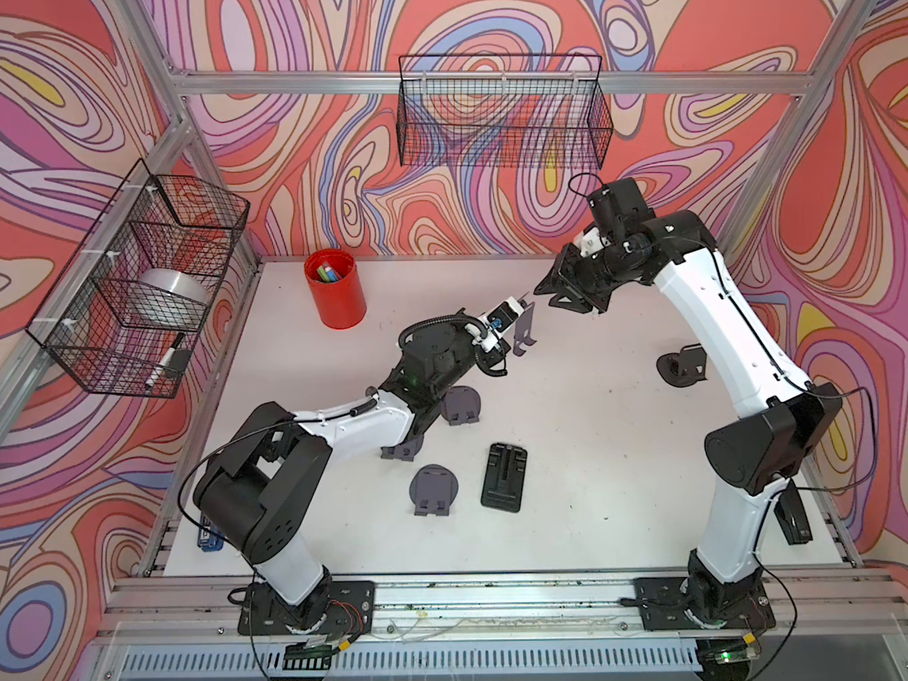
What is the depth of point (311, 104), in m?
0.961
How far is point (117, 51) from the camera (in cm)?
79.5
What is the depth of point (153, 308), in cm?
73.0
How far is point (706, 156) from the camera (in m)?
1.057
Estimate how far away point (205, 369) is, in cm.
105.7
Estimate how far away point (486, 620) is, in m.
0.741
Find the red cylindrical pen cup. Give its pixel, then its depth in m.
(333, 276), 1.048 m
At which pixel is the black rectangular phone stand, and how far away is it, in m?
(503, 484), 0.853 m
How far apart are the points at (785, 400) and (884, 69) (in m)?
0.663
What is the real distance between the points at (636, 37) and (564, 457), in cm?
77.6
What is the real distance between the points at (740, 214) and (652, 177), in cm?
23.8
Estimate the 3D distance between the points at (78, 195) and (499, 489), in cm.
79.4
